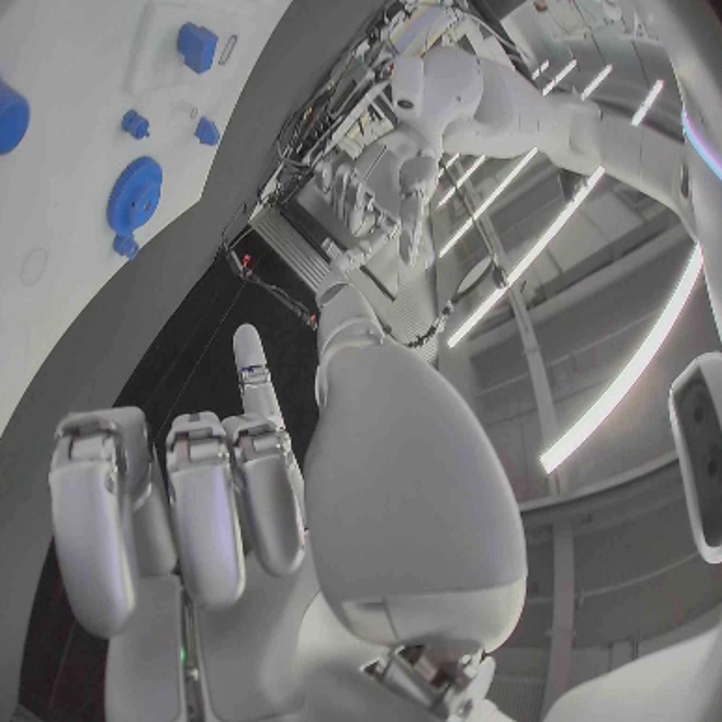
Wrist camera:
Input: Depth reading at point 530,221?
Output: I'd say 341cm.
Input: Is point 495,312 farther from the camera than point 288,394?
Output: yes
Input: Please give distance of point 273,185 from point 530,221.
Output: About 428cm.
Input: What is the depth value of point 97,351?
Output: I'd say 21cm.
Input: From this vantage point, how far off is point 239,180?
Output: Looks like 42cm.
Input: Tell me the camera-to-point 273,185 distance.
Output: I'd say 71cm.
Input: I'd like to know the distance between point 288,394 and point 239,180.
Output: Estimated: 70cm.
